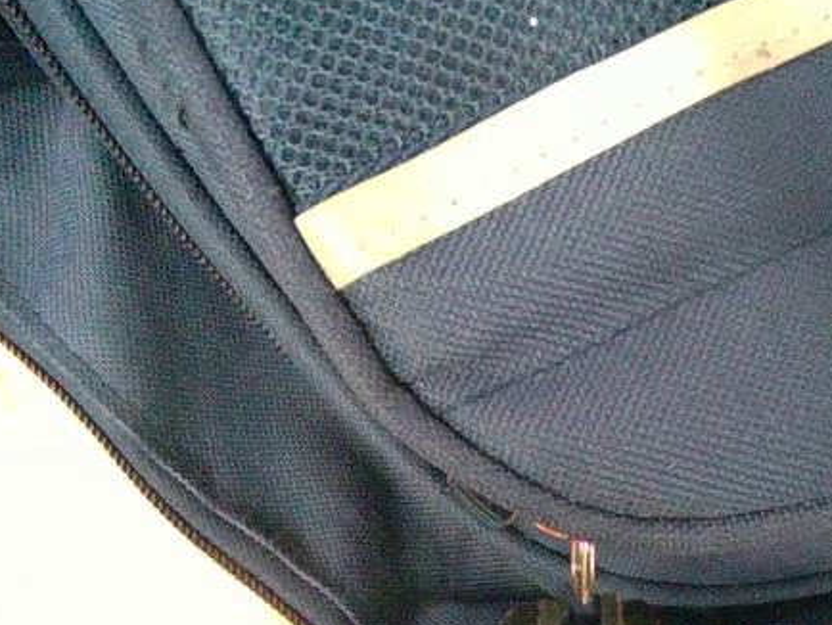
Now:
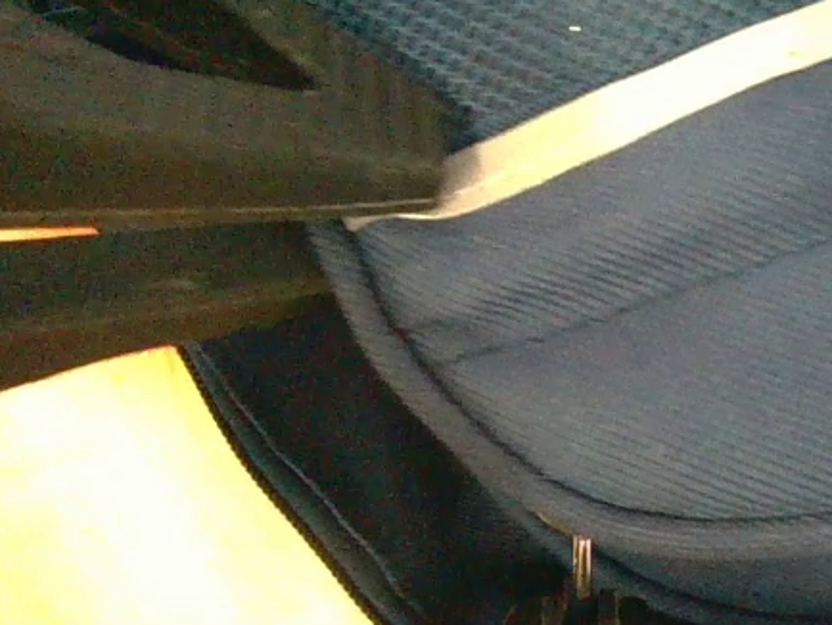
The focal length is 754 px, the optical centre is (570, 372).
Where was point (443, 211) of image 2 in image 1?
moved
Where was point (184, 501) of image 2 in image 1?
[92, 550]
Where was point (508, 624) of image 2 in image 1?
on the gripper
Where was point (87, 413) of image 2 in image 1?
out of view
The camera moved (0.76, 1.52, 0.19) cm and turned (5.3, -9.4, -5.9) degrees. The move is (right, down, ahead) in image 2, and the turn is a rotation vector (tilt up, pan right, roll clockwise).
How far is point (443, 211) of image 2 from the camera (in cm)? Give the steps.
In image 1: it moved, so can't triangulate
Depth by eye ≈ 9.0 cm
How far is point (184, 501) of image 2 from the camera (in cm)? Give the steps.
In image 1: (92, 550)
Lens distortion: small
Without the rotation = (92, 550) rotated by (-5.3, 9.4, 5.9) degrees = (224, 565)
Parallax in y = 565 − 501 = 64 px
Pixels from centre = 565 − 372 = 193 px
Depth = (focal length × move down − pixels from centre × move ahead) ÷ parallax = (754 × 1.52 − 193 × 0.19) ÷ 64 = (1146.08 − 36.67) ÷ 64 = 1109.41 ÷ 64 = 17.3 cm
